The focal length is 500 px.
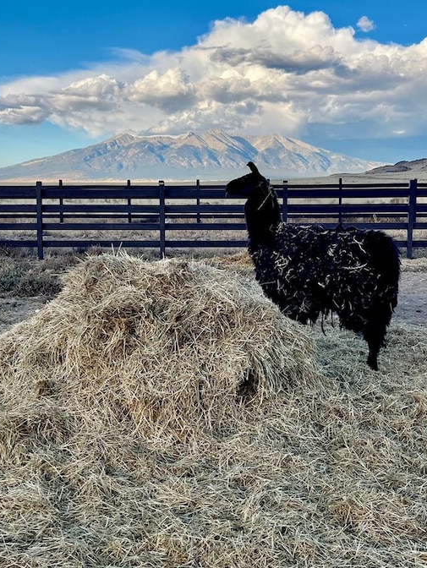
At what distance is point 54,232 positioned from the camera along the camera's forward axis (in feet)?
62.5

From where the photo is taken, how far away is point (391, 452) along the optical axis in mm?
3713

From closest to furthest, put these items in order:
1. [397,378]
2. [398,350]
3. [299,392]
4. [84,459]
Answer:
[84,459], [299,392], [397,378], [398,350]

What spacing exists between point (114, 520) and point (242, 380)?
1457 millimetres

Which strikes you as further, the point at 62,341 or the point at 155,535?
the point at 62,341

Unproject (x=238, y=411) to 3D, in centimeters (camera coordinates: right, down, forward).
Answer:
(20, 103, 408)

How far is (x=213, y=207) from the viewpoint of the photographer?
523 inches

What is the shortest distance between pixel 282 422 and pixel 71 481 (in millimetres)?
1597

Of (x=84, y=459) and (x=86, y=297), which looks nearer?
(x=84, y=459)

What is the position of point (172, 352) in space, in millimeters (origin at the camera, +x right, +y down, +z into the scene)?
(-351, 584, 4288)

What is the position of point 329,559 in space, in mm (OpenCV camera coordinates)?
(621, 1473, 2714)

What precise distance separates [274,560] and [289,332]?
6.99 ft

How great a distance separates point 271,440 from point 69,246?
9978 millimetres

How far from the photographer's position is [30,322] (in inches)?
205

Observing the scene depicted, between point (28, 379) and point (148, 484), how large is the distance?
67.3 inches

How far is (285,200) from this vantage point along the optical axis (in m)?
13.2

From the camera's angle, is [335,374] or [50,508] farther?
[335,374]

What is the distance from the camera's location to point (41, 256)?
12.9 metres

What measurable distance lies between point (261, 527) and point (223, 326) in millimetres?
1846

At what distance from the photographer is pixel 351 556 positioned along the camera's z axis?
108 inches

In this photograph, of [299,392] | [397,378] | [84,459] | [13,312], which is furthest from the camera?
[13,312]

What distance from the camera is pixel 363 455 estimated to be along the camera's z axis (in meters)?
3.72

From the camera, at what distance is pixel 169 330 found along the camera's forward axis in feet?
14.4
